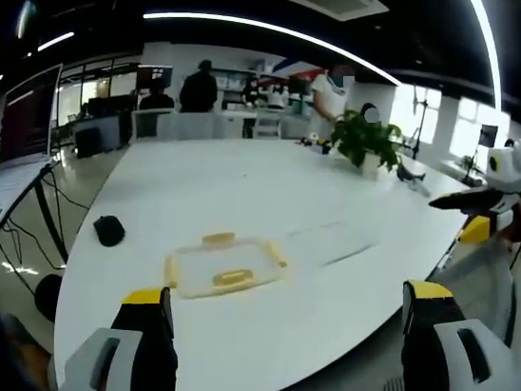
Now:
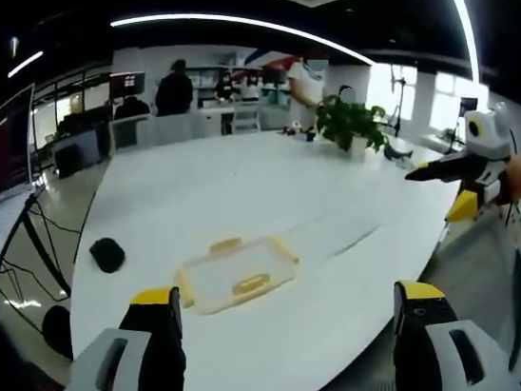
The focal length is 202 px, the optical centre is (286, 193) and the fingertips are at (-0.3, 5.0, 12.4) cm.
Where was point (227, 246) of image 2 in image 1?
[219, 240]
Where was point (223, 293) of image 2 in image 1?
[207, 282]
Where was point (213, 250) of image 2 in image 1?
[205, 242]
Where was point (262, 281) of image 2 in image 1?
[244, 276]
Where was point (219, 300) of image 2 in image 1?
[201, 287]
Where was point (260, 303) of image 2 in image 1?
[240, 298]
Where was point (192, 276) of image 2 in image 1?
[181, 263]
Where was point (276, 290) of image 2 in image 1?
[259, 288]
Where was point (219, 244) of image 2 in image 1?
[212, 237]
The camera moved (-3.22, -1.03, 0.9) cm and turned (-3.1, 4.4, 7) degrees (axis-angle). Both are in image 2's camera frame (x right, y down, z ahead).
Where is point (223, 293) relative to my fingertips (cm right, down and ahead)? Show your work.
Match in image 1: (207, 282)
Lens distortion: too large to triangulate
Estimated depth ≈ 26.4 cm
Right of the camera ≈ -9.3 cm
Down from the camera ≈ 14.8 cm
From the fingertips = (right, down, depth) - fingertips = (-9.3, 14.8, 26.4) - (-0.3, 5.0, 12.4) = (-9.0, 9.8, 14.0) cm
Between the fingers? no
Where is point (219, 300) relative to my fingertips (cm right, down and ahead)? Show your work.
Match in image 1: (201, 287)
Lens distortion: large, but it mostly cancels out here
Corrected for the turn = (201, 287) rotated by (3.1, -4.4, -7) degrees = (196, 287)
Disparity in x = 196 - 219 = -23 px
Pixels from centre = 196 - 286 = -90 px
Depth = (focal length · move right - pixels from centre · move ahead) / disparity = (202 · (-3.22) - (-90) · 0.9) / (-23) = (-650.44 - (-81)) / (-23) = -569.44 / (-23) = 24.8 cm
Right of the camera ≈ -9.5 cm
Down from the camera ≈ 15.2 cm
From the fingertips = (right, down, depth) - fingertips = (-9.5, 15.2, 24.8) - (-0.3, 5.0, 12.4) = (-9.2, 10.2, 12.4) cm
Between the fingers? no
